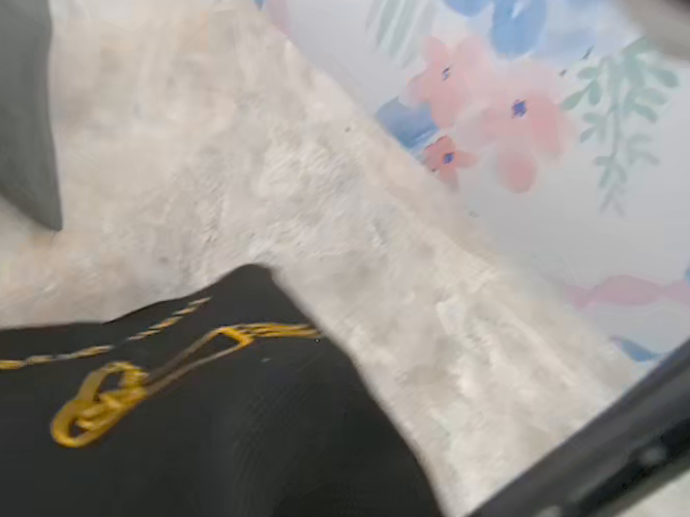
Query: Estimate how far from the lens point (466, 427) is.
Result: about 41.4 centimetres
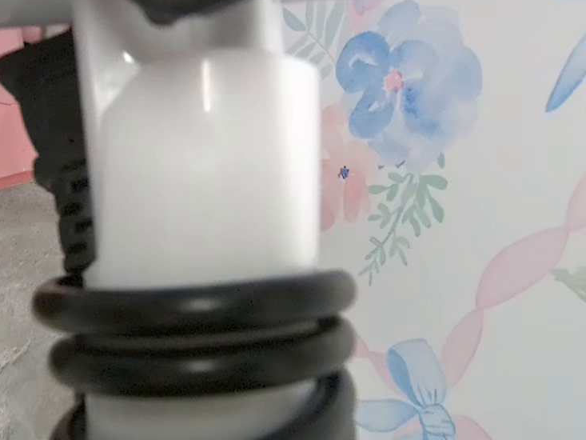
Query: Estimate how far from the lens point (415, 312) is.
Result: about 52.5 centimetres
